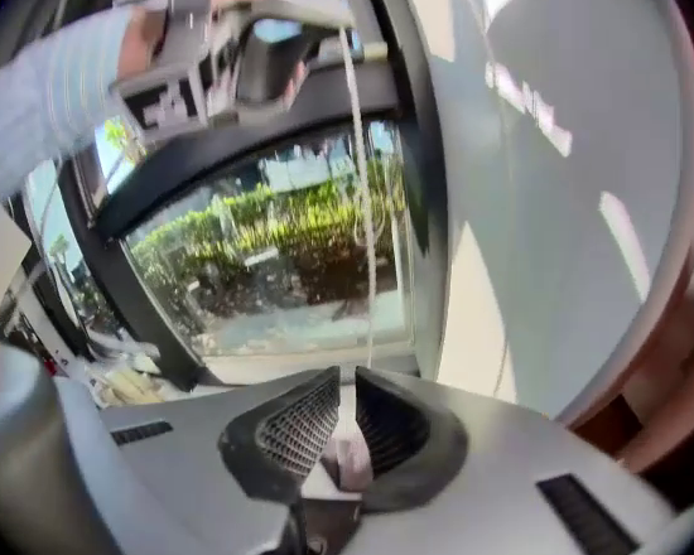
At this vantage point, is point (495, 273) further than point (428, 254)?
No

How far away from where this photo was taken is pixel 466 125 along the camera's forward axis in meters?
0.145

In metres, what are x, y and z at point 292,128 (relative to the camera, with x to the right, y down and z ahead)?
(-0.082, -0.222, 0.233)

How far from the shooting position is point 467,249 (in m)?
0.215

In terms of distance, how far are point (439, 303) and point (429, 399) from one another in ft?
0.939

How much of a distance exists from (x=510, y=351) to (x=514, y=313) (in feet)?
0.135

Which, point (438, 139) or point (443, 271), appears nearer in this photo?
point (438, 139)

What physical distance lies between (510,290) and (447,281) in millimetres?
150

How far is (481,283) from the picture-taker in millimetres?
196

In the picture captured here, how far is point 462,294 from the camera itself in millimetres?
250

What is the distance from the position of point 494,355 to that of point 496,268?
10.2cm

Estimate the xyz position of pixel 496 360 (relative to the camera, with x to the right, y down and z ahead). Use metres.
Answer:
(0.167, 0.094, 0.173)

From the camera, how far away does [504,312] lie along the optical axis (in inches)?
6.20

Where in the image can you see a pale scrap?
[351,463]

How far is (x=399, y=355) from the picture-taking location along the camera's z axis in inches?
22.59

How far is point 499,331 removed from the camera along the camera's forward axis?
0.168 m

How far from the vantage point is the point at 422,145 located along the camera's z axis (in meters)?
0.209

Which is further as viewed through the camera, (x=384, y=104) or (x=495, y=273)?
(x=384, y=104)
